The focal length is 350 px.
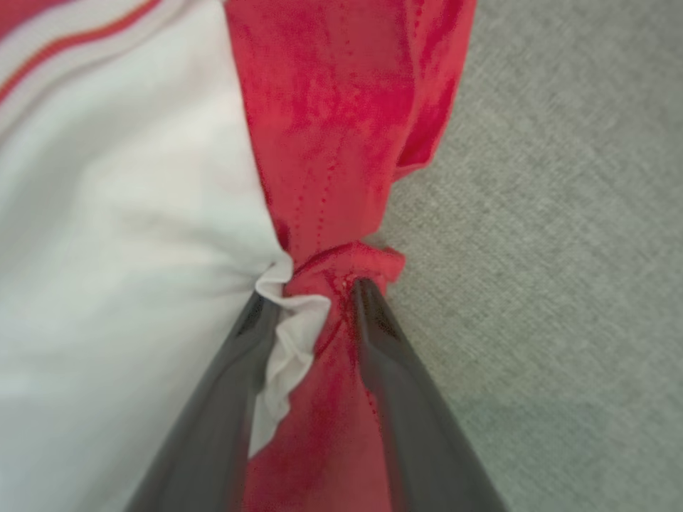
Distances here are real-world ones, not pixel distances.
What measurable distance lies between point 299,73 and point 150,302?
65 mm

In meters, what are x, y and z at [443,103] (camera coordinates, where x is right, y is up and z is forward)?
(0.024, 0.036, 0.085)

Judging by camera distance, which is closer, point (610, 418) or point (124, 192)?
point (124, 192)

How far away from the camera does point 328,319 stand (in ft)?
0.290

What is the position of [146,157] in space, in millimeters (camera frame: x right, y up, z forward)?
(-45, 23, 75)

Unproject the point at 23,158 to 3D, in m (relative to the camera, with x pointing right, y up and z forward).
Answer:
(-0.070, 0.022, 0.068)

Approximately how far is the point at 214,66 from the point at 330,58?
2.6 cm

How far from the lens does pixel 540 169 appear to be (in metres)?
0.091

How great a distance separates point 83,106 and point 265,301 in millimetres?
60

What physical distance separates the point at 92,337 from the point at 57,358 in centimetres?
1.1

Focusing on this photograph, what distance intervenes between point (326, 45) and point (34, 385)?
10.8 cm

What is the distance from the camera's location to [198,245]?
0.268 feet

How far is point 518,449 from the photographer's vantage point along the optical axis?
10.2 cm

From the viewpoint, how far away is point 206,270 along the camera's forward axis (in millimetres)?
84

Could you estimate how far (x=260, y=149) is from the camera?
81mm

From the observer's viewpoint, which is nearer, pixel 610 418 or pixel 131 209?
pixel 131 209

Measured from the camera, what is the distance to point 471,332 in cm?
9.6

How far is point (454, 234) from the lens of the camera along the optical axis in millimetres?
91

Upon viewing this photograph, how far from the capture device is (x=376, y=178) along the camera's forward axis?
0.266 ft

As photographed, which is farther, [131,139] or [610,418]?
[610,418]
